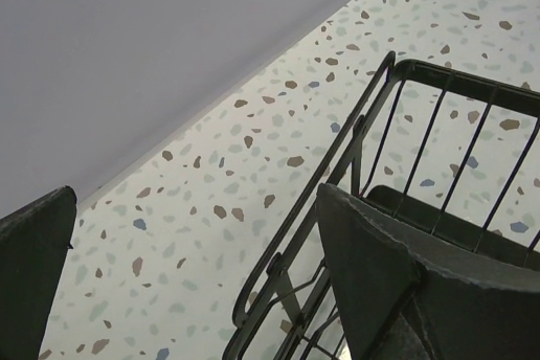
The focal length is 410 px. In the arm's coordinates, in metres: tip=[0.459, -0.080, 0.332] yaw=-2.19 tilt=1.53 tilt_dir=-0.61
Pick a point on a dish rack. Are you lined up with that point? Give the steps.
Dish rack: at (532, 106)
Where the gripper would land if lowered vertically: (287, 339)
Gap right in the picture ~ 0.165 m
Gap up in the picture ~ 0.071 m
Picture right, in the arm's axes = (cos(yaw), sin(yaw)) = (cos(-2.19), sin(-2.19)) = (-0.580, -0.814)
Picture up, in the arm's axes = (-sin(yaw), cos(yaw)) = (0.814, -0.580)
Move = gap right * picture right + gap up * picture up = 0.165 * (-0.580, -0.814) + 0.071 * (0.814, -0.580) = (-0.038, -0.175) m
Target = tip + move = (0.459, -0.080) + (-0.038, -0.175) = (0.421, -0.255) m
Distance to move = sqrt((-0.038)**2 + (-0.175)**2) = 0.179 m
Lined up (within 0.02 m)? 0.179 >= 0.02, so no
